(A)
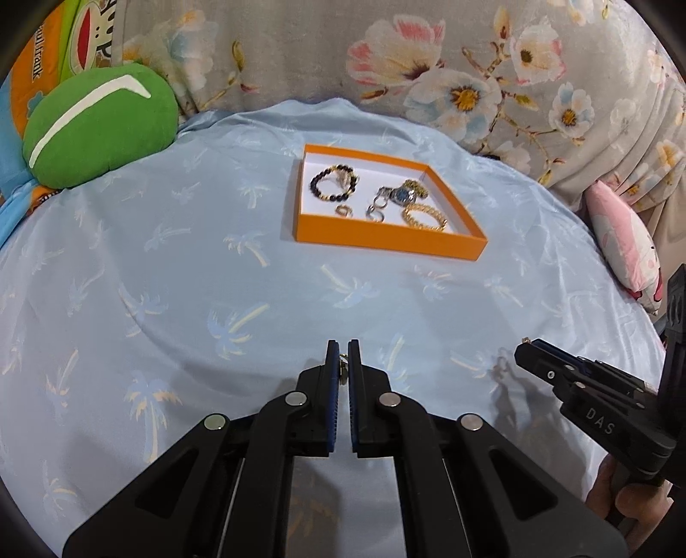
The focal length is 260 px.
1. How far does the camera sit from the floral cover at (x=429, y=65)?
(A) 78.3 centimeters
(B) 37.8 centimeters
B
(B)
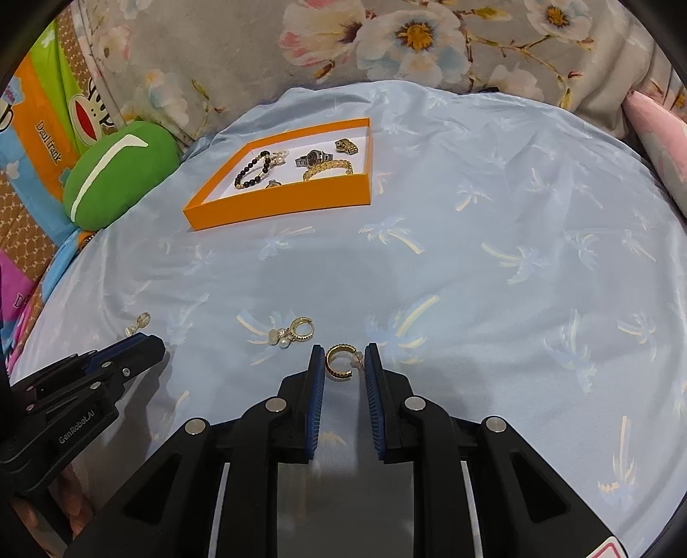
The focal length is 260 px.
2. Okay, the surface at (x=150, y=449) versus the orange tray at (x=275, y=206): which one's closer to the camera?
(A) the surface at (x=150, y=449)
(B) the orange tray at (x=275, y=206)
A
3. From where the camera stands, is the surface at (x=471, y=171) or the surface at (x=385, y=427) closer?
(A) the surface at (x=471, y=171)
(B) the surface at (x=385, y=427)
B
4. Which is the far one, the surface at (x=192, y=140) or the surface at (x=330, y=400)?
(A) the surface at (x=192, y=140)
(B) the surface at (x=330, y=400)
A
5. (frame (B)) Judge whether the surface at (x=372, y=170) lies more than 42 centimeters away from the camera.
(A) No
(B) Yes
A
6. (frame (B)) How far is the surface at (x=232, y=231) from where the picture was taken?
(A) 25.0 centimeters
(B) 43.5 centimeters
A
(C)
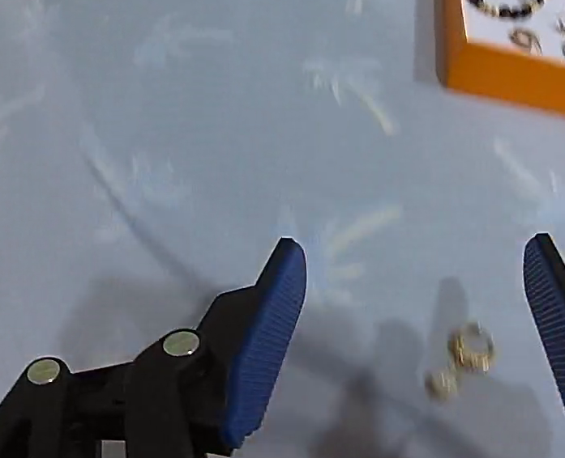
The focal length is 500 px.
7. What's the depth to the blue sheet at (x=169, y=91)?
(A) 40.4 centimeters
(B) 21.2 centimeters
B
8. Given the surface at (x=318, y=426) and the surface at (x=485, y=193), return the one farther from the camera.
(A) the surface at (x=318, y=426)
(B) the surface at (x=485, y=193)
B
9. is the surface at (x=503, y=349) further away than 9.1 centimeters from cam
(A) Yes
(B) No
A
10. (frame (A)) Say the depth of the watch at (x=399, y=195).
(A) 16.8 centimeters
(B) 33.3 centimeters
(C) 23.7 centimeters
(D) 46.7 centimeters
B
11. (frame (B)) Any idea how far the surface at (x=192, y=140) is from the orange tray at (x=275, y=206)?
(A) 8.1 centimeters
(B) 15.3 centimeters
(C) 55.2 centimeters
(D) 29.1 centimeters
C
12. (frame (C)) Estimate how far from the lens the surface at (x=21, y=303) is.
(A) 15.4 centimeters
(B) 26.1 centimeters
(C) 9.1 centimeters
A
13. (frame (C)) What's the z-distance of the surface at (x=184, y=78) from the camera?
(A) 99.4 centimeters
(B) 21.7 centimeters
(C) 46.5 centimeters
B
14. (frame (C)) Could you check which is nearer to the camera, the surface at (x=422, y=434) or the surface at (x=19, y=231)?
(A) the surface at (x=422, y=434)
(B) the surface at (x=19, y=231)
A
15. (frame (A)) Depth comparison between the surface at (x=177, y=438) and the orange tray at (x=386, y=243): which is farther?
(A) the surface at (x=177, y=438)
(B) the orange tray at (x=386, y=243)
B
